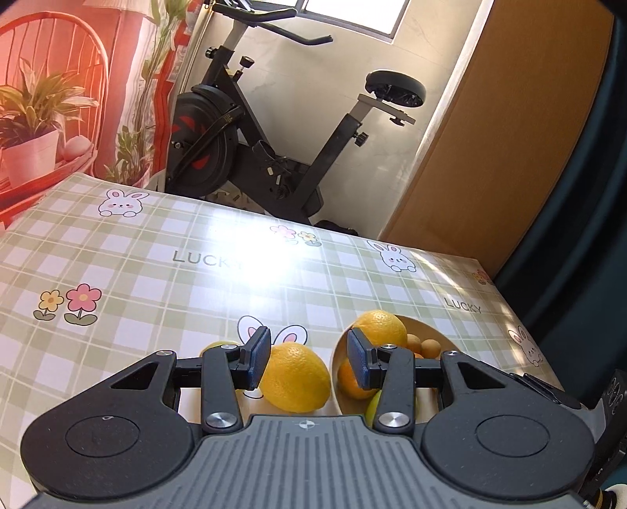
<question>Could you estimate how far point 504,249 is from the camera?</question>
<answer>roughly 60.7 cm</answer>
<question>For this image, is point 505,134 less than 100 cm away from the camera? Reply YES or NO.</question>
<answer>YES</answer>
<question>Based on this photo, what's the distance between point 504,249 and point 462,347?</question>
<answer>roughly 39.5 cm</answer>
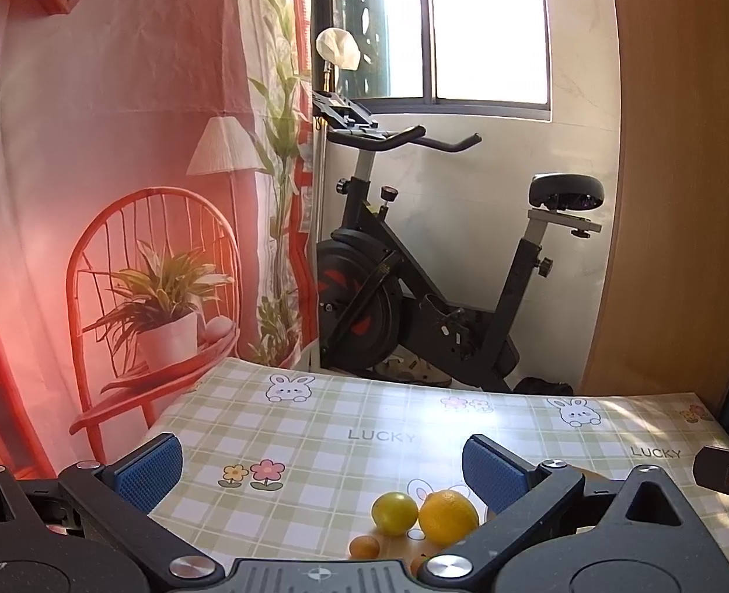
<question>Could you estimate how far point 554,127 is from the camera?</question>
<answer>roughly 121.9 cm</answer>
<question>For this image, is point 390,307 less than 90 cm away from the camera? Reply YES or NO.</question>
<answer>NO</answer>
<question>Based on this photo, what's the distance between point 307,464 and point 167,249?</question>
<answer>roughly 47.1 cm</answer>
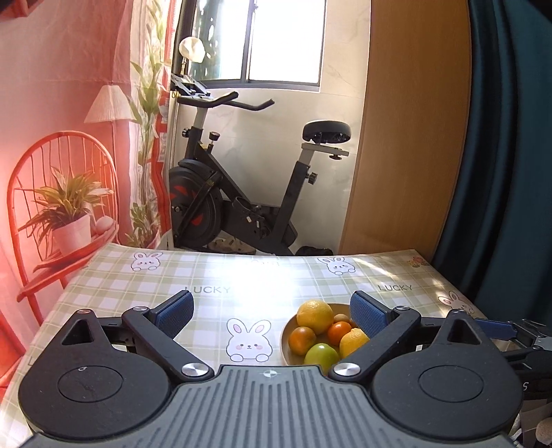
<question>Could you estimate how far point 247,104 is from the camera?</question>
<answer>roughly 126.0 cm</answer>
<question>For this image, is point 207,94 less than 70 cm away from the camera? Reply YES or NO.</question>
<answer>NO</answer>
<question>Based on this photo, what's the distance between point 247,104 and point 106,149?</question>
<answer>roughly 83.9 cm</answer>
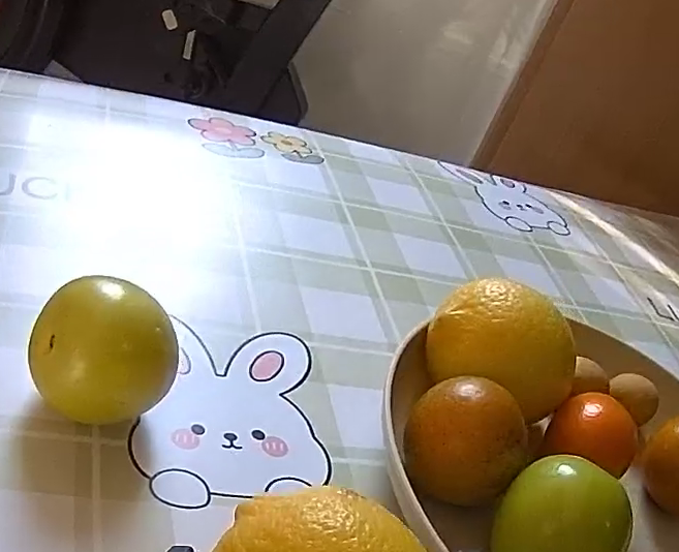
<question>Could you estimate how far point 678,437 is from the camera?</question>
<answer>roughly 29.0 cm</answer>
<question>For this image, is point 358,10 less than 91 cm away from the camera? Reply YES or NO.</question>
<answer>NO</answer>
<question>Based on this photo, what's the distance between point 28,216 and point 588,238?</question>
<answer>roughly 36.7 cm</answer>
